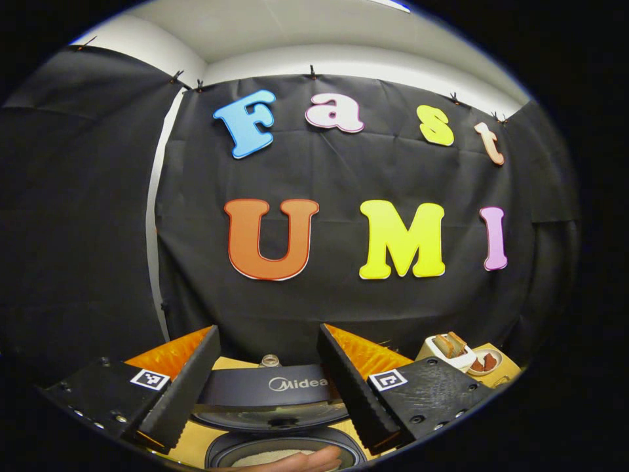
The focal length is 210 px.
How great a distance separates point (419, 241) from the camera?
2.161 feet

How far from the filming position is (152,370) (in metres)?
0.06

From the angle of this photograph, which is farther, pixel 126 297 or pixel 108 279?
pixel 126 297

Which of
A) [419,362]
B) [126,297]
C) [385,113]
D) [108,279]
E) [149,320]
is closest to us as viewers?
[419,362]

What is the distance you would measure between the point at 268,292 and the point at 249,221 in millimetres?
261

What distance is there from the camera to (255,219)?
0.64 meters

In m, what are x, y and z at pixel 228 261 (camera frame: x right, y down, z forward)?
(-0.274, 0.093, 0.626)

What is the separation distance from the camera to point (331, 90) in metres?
0.67

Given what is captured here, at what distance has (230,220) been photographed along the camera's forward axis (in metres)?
0.64

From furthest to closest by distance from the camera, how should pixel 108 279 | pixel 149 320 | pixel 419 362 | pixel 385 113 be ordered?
pixel 385 113 > pixel 149 320 > pixel 108 279 > pixel 419 362

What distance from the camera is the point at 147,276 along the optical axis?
53.9cm

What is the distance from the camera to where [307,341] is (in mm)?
624

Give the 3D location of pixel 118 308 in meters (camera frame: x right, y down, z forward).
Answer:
(-0.611, 0.271, 0.405)

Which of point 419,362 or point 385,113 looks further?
point 385,113

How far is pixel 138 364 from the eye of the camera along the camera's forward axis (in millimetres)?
57

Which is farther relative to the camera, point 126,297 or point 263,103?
point 263,103

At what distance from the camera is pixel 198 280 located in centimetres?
61.0

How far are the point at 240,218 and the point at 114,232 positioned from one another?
428 millimetres

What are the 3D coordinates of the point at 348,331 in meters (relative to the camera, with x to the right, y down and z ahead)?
(0.129, 0.359, 0.634)

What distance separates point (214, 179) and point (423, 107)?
0.95 meters

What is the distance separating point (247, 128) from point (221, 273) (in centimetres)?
61.0

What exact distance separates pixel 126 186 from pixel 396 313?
1.03 meters

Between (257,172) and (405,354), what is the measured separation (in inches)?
37.26
